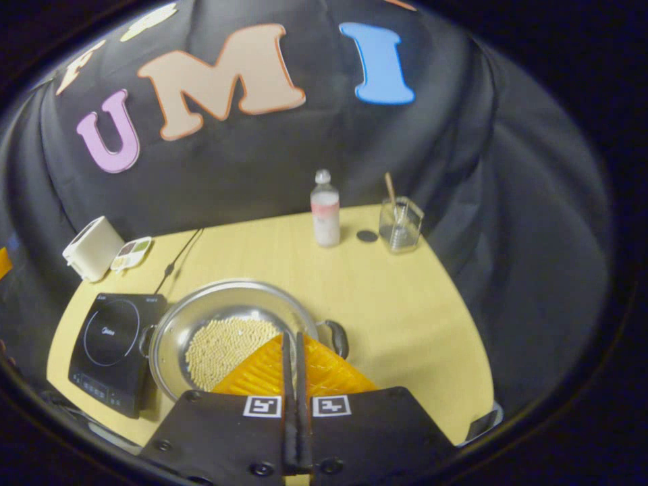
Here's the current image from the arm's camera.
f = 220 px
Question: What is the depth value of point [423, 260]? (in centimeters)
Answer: 46.5 cm

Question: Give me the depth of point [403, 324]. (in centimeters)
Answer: 34.5 cm

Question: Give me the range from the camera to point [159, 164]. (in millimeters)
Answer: 428 mm

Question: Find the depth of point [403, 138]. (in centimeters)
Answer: 49.8 cm

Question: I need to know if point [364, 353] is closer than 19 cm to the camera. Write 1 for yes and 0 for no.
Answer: 0

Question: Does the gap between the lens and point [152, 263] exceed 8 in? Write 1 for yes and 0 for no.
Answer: 1

